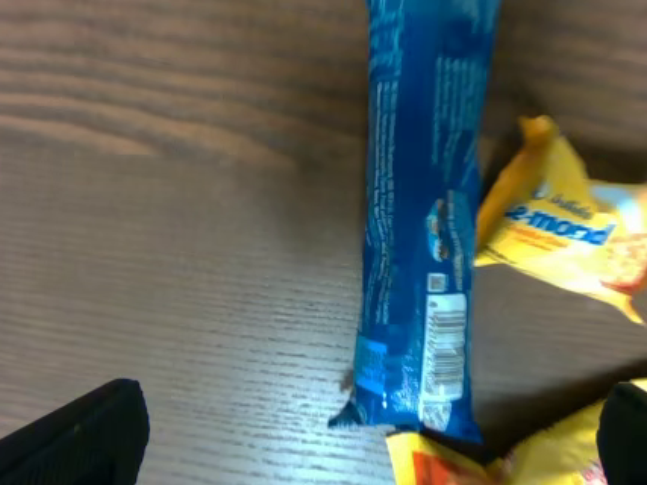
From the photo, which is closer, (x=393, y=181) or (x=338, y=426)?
(x=393, y=181)

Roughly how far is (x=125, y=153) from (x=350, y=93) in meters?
0.10

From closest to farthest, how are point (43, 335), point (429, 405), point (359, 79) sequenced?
point (429, 405)
point (359, 79)
point (43, 335)

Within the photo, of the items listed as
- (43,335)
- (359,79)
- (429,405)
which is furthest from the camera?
(43,335)

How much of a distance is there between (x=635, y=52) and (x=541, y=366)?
0.14 metres

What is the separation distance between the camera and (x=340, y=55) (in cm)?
20.6

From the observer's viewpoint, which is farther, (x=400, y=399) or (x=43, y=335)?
(x=43, y=335)

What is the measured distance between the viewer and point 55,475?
0.07m

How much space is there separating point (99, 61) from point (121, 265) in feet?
0.29

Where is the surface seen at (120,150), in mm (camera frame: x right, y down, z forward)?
(-87, -40, 221)

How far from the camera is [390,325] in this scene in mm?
167

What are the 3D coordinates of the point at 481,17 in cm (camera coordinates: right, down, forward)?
(5.6, -8.1, 17.0)

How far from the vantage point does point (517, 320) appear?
0.656 ft

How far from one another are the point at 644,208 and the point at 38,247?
0.25 meters

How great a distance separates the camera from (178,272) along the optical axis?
0.22 meters

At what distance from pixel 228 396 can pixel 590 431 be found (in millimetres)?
147

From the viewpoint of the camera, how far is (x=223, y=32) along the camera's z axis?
0.21 meters

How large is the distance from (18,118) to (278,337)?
5.86 inches

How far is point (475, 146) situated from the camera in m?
0.17

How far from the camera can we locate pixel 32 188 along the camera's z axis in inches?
8.92

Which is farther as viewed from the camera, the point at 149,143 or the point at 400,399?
the point at 149,143

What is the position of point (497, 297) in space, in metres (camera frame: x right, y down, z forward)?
(0.073, 0.023, 0.201)

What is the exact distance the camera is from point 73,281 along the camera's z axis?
0.23 meters
